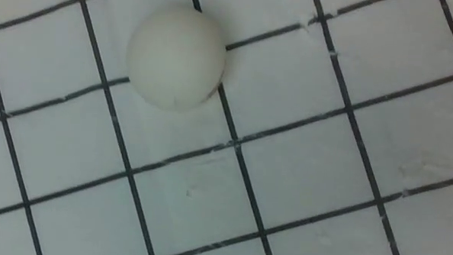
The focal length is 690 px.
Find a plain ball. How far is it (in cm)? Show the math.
Pixel: (176, 46)
Edge pixels: (172, 110), (179, 7)
Span in the image = √((179 − 172)² + (110 − 7)²) = 103 px
Actual span ≈ 4.0 cm
Depth = focal length × actual span ÷ span in the image = 690 × 4.0 ÷ 103 = 26.8 cm
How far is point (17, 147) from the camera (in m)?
0.30
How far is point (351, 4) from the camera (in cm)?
28.6
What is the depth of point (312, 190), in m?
0.28
